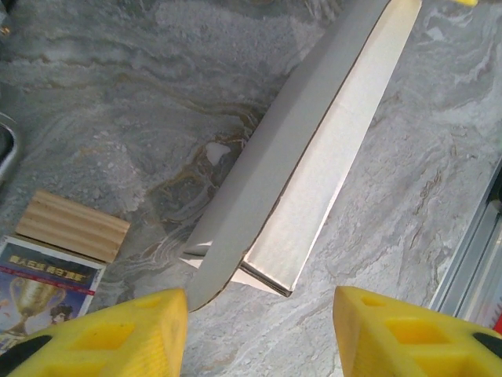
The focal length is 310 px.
### Reading the photo row by row from the top, which of the small printed card located at (47, 290) or the wooden block located at (71, 226) would you reach first?
a: the wooden block
b: the small printed card
a

### If a reach ended at the small printed card located at (47, 290) instead of the aluminium rail located at (471, 251), which way must the arm go to fix it, left or right?
a: left
b: right
b

### Would the claim 'the aluminium rail located at (471, 251) sits to the left of the wooden block located at (71, 226) from the camera's view' be a mistake?
a: yes
b: no
a

### Making a collage where they overlap and the real depth order is kept, which of the wooden block located at (71, 226) or the aluminium rail located at (471, 251) goes in front?
a: the aluminium rail
b: the wooden block
b

### Does the small printed card located at (47, 290) miss out on being the less distant of it and the aluminium rail located at (471, 251) from the lens?
a: no
b: yes
a

### If you stood in front of the camera facing into its lens, which hand would be on the side of the small printed card located at (47, 290): left or right?
a: left
b: right
b

